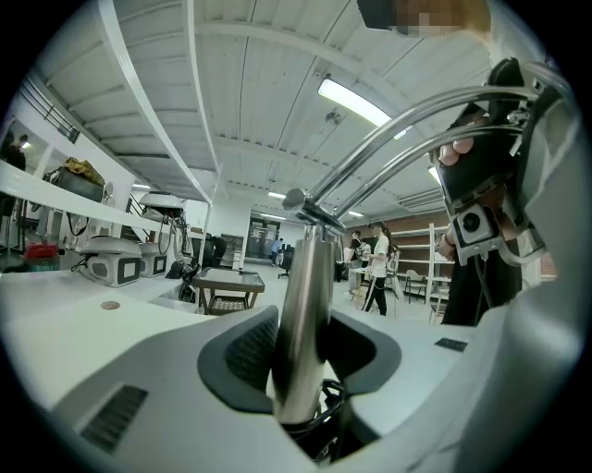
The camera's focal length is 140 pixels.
The z-distance from the camera to point column 177, row 315 is 0.29 m.
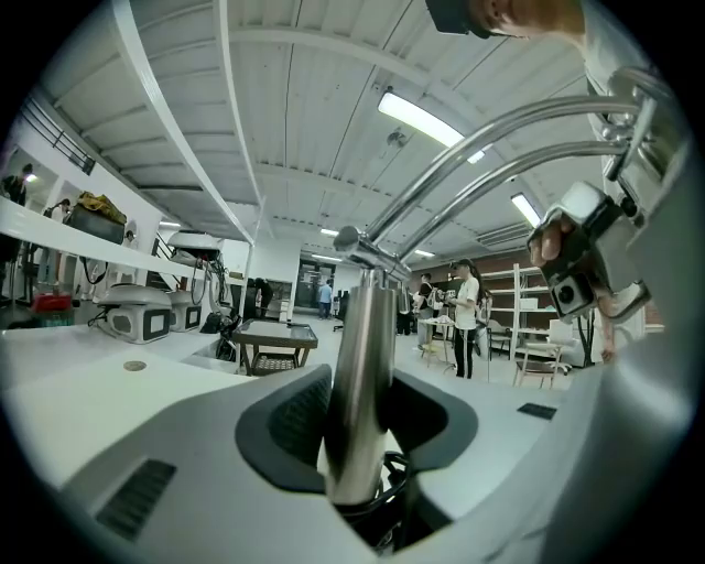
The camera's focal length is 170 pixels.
The z-distance from the camera to point column 333, row 196 is 2.94 m.
